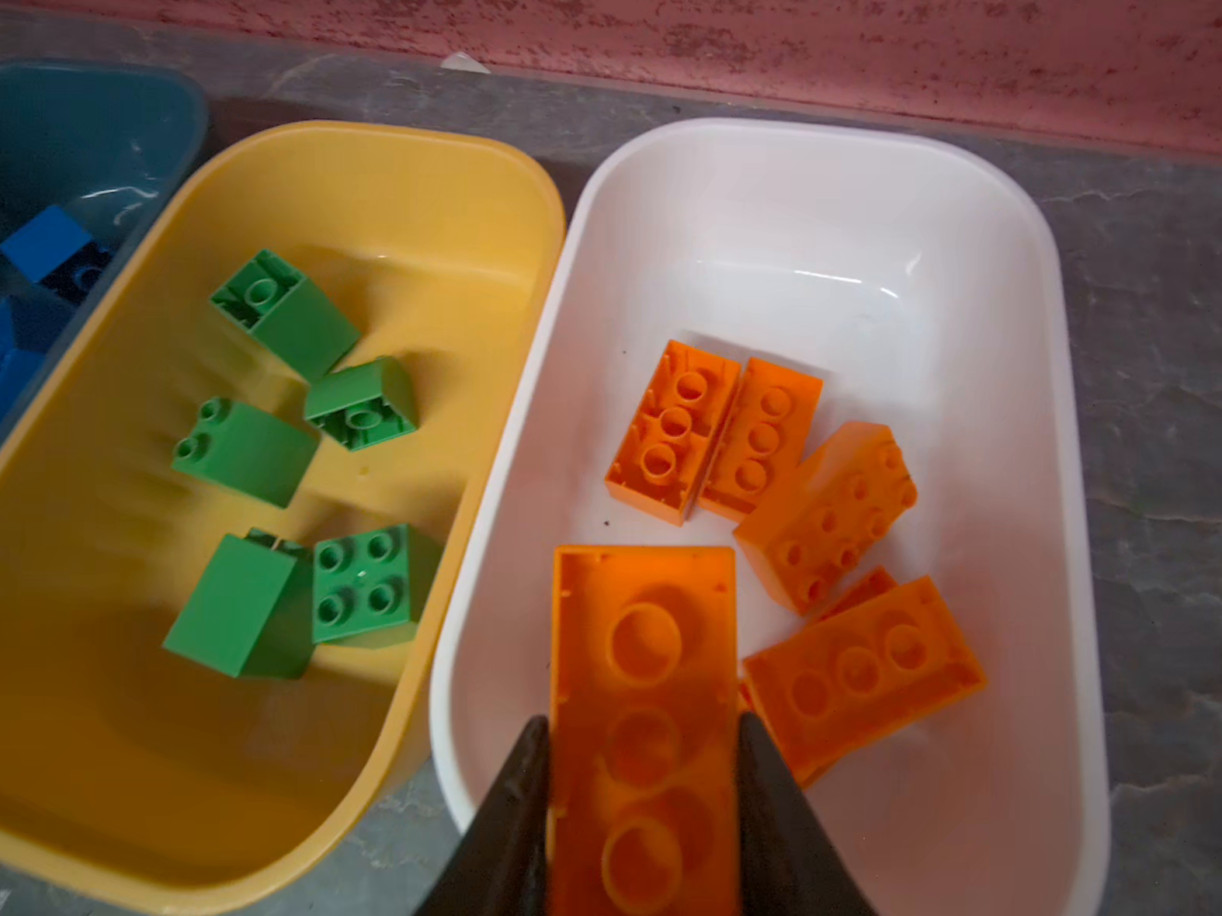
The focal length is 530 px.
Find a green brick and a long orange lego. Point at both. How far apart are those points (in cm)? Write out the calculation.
Green brick: pixel (272, 299), depth ≈ 21.8 cm
Long orange lego: pixel (644, 829), depth ≈ 7.4 cm
Offset across the image ≈ 18.7 cm
Depth offset = 21.8 - 7.4 = 14.4 cm
Distance = √(offset across the image² + depth offset²) = √(18.7² + 14.4²) = 23.6 cm
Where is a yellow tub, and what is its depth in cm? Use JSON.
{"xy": [147, 781], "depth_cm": 17.0}
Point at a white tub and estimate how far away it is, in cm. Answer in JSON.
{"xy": [846, 254], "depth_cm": 23.4}
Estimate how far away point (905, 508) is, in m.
0.188
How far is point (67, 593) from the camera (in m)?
0.190
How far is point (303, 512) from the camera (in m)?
0.225
